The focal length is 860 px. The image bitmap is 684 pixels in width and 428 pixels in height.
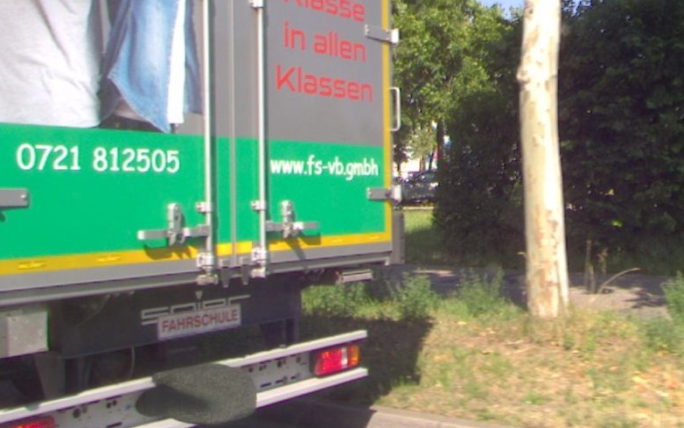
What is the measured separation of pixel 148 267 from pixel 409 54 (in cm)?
211

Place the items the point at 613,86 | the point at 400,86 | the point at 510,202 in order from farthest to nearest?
the point at 510,202 → the point at 613,86 → the point at 400,86

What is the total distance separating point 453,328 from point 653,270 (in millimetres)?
5500

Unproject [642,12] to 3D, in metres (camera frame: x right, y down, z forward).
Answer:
(4.46, -2.88, 12.23)

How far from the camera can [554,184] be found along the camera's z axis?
6.65 meters

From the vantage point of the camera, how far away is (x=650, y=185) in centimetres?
1436

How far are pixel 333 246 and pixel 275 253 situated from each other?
1.34 feet

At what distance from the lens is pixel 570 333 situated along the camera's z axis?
647 centimetres

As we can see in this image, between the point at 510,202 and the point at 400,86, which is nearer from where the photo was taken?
the point at 400,86

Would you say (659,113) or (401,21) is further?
(659,113)

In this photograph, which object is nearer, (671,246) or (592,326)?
(592,326)

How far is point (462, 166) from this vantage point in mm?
14993

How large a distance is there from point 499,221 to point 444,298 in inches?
197

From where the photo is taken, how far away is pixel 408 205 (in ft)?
16.2

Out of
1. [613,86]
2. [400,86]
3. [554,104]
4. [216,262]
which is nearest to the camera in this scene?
[216,262]

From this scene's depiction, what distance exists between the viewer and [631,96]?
12535 mm

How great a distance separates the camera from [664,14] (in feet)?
40.1

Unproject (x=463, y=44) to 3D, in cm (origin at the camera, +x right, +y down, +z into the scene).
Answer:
(348, -469, 2426)

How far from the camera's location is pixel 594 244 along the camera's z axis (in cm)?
1313

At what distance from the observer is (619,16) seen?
11.9m

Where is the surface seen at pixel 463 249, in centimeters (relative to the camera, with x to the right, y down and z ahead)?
(220, 61, 1536)

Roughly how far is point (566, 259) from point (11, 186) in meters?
4.63

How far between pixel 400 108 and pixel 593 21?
9691 mm
